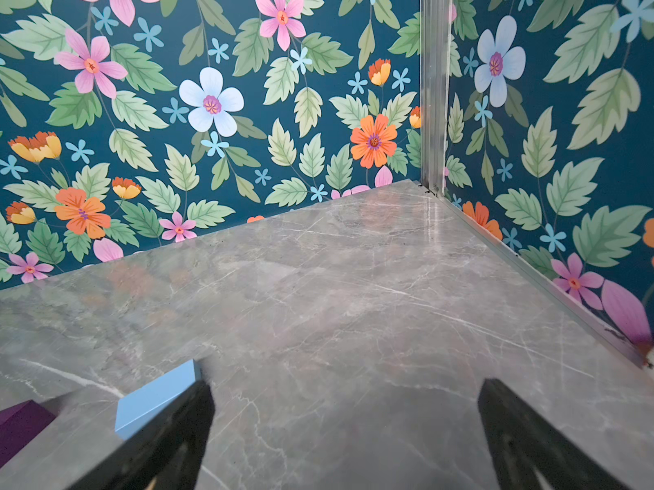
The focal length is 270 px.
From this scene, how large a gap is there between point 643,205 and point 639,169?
0.092 feet

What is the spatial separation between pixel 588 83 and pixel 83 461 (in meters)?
0.511

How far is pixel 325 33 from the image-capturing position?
399 mm

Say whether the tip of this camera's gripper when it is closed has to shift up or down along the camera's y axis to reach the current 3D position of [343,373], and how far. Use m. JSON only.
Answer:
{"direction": "down", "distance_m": 0.051}

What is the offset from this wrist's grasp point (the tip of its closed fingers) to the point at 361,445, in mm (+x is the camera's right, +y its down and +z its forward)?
(17, 79, 95)

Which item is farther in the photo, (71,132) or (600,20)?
(71,132)

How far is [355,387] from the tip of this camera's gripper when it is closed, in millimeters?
141

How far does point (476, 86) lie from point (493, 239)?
19.7 centimetres

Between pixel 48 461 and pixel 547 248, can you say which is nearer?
pixel 48 461

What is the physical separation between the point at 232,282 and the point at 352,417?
0.728 ft

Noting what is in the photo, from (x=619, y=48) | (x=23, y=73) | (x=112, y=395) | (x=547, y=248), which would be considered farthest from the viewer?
(x=23, y=73)

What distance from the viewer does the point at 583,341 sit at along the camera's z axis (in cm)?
22.0

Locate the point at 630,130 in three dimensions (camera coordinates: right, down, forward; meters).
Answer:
(0.248, -0.088, 0.219)

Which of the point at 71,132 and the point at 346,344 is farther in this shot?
the point at 71,132

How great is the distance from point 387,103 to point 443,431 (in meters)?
0.439

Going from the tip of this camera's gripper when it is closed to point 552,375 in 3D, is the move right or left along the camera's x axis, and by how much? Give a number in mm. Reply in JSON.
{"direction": "right", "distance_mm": 162}

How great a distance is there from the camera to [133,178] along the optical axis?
0.433 m

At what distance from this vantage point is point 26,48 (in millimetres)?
346

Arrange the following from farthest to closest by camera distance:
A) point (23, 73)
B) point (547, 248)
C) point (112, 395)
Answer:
point (23, 73), point (547, 248), point (112, 395)

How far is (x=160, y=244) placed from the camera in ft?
1.587

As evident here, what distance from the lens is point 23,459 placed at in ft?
0.735

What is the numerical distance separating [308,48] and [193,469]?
46.2 centimetres

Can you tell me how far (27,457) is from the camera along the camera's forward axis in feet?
0.739

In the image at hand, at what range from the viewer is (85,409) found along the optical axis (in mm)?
251

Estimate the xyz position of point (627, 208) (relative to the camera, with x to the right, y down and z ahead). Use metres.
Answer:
(0.260, -0.030, 0.232)

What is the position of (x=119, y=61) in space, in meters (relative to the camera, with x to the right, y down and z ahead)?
(-0.278, -0.230, 0.368)

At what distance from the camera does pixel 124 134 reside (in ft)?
1.334
